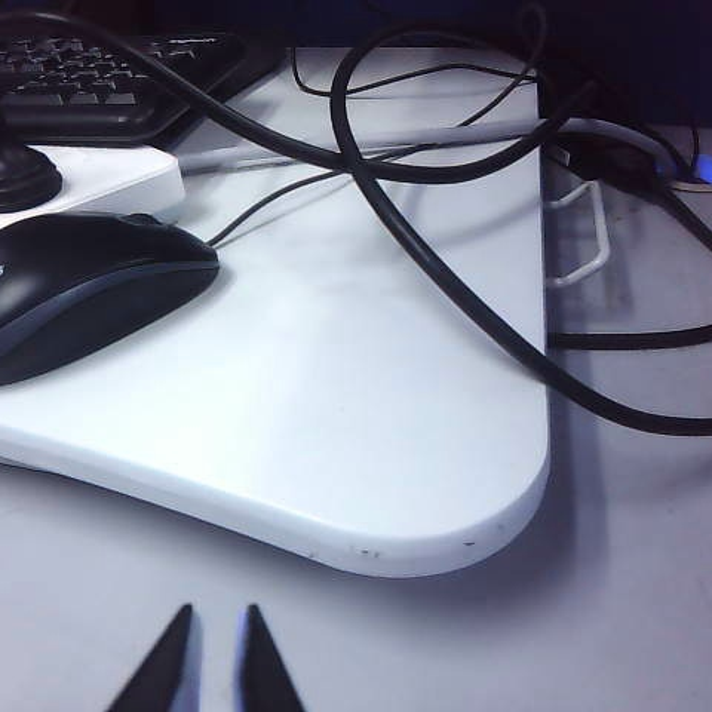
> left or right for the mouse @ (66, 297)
left
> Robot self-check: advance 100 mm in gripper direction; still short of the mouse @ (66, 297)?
yes
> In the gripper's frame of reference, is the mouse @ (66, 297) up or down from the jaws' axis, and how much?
21 mm down
